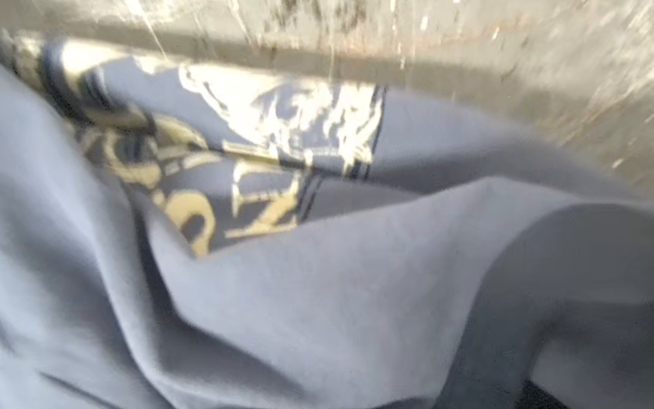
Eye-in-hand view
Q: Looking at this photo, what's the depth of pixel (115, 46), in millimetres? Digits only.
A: 196
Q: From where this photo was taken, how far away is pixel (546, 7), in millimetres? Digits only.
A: 155
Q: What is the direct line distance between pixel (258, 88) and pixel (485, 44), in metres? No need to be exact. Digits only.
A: 0.07
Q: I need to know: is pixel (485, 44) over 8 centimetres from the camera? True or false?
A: true
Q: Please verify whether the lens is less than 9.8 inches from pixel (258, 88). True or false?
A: true
